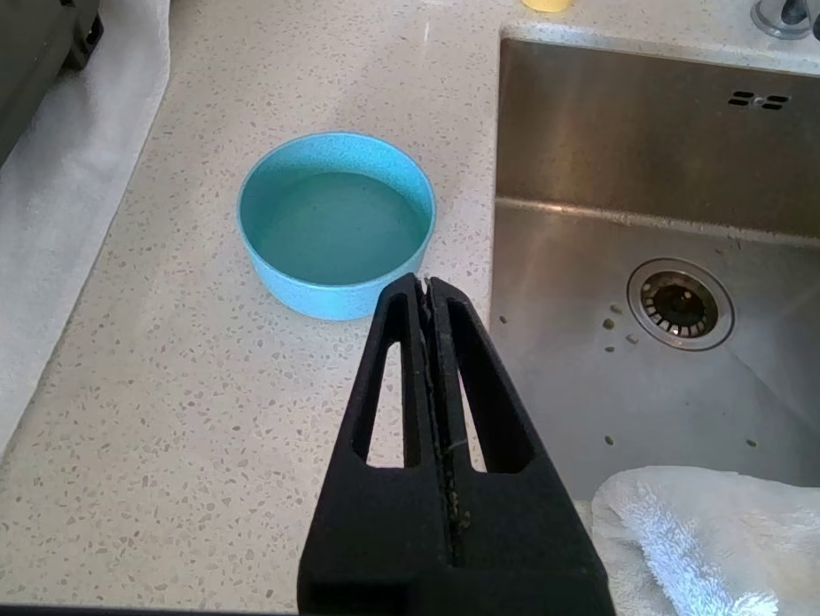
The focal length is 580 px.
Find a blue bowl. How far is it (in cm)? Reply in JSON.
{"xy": [296, 293], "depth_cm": 32.3}
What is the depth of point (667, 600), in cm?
24.6
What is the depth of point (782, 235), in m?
0.581
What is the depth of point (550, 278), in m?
0.553
